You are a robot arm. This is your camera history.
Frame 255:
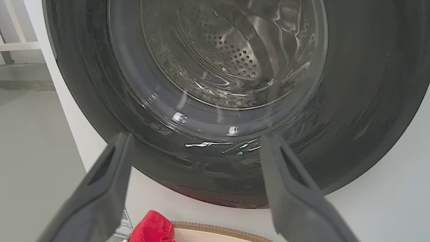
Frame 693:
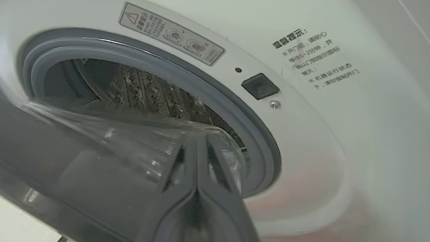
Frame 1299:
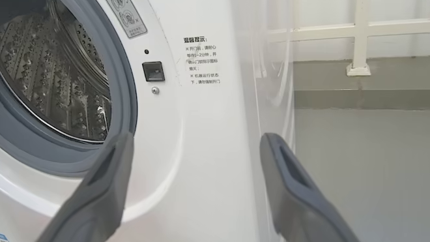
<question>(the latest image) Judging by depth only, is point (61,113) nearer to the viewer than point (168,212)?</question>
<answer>no</answer>
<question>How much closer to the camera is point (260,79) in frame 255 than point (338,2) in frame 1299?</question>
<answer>53.4 cm</answer>
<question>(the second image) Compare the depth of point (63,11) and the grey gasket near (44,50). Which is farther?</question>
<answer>the grey gasket near (44,50)</answer>
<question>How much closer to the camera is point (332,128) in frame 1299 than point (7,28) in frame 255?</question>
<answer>49.5 cm</answer>
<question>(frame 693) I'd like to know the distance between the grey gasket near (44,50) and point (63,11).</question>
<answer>6.4 cm</answer>
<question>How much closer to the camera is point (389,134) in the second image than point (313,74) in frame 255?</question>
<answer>15.6 cm</answer>
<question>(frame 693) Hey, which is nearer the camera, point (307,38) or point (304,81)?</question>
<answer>point (307,38)</answer>
